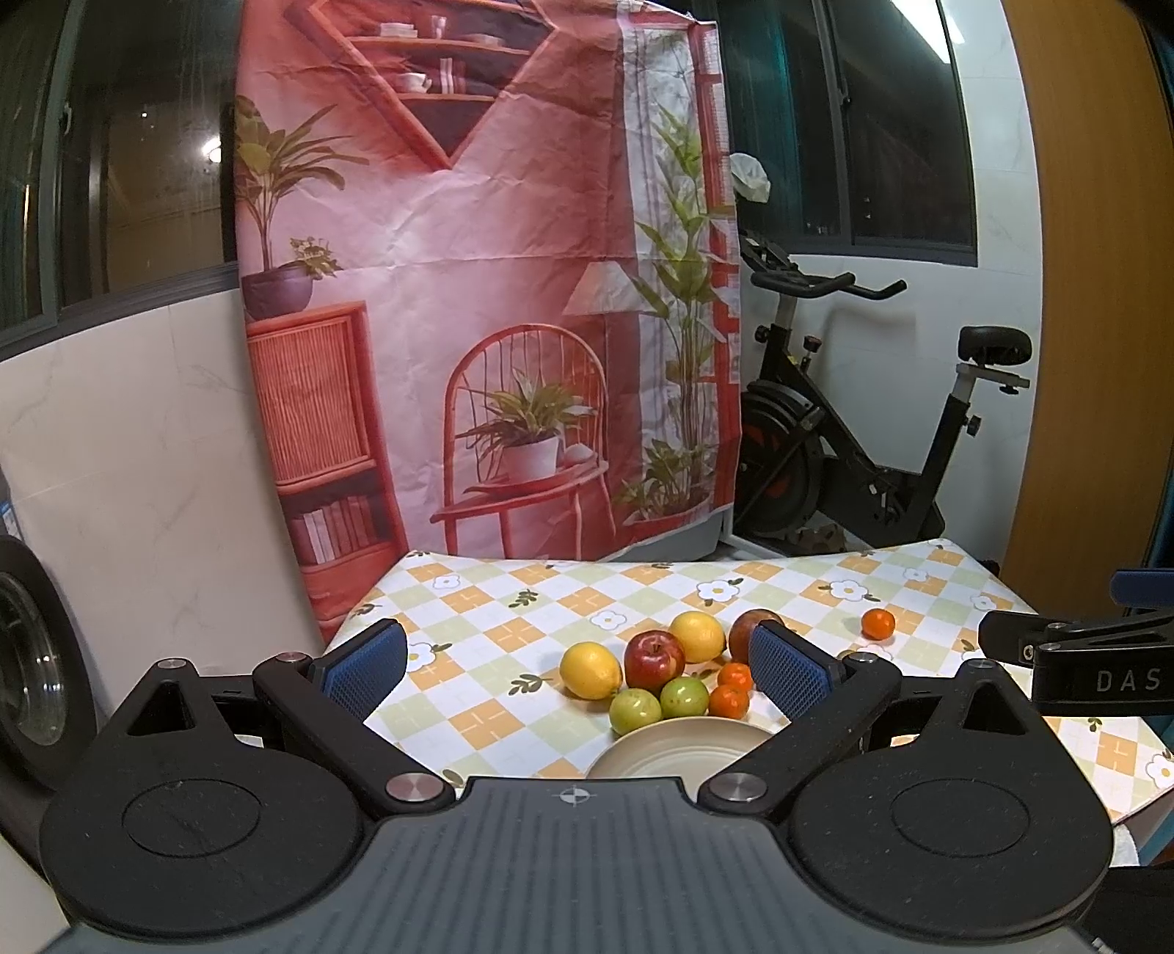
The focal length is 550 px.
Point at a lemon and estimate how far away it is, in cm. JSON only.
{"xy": [592, 670], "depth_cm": 50.8}
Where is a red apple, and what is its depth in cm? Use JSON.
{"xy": [655, 658], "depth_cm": 50.2}
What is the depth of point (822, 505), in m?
1.57
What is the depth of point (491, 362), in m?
1.06
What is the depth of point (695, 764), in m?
0.42
